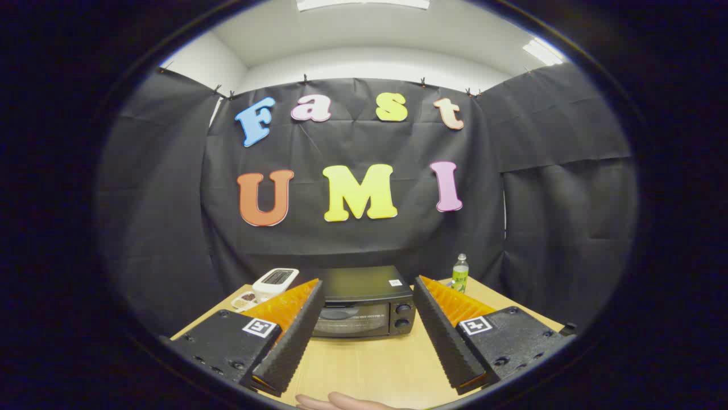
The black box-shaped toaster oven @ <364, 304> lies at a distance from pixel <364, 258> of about 42.9 cm.
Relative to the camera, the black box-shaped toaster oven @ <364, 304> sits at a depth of 38.1 cm.
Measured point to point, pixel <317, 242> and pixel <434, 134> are 87.0 cm apart.
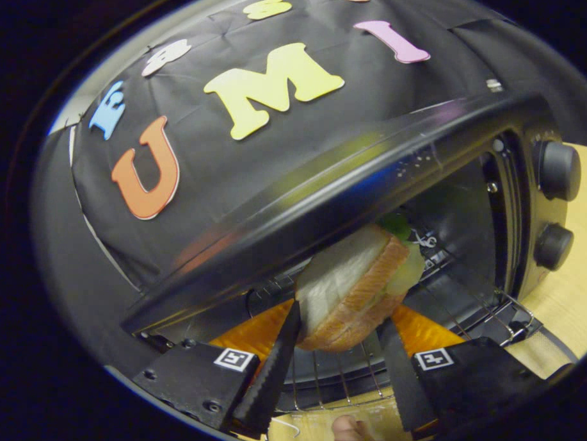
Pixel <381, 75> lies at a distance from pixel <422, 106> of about 17.1 cm.
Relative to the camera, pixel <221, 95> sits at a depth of 45.6 cm.
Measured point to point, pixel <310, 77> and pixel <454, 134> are 56.9 cm apart.
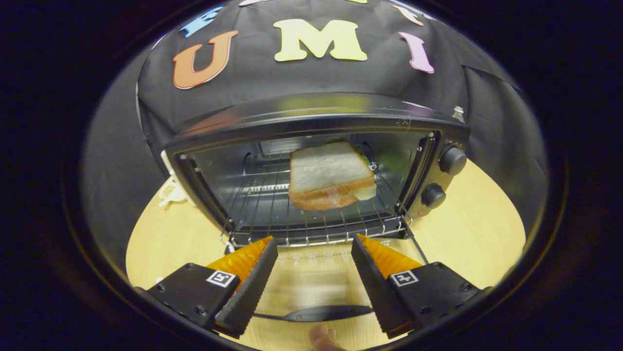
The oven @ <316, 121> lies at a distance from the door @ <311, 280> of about 19.7 cm.
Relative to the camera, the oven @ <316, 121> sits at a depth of 10.1 cm.
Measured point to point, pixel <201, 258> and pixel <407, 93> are 89.1 cm apart.
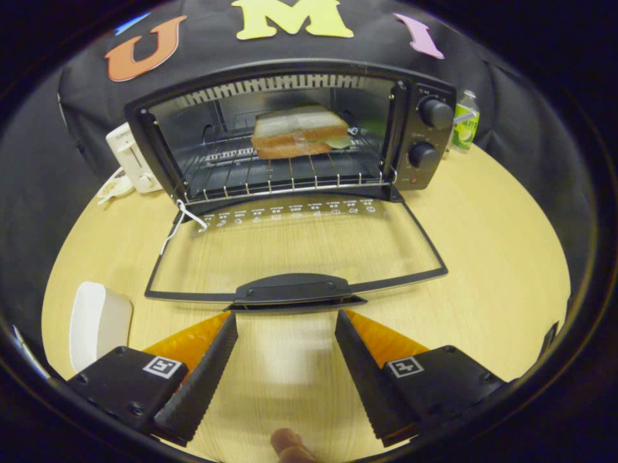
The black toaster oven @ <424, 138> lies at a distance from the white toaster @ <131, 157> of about 43.2 cm.
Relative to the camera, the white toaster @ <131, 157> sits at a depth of 23.1 cm.
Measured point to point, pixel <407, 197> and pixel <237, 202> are 23.0 cm apart.
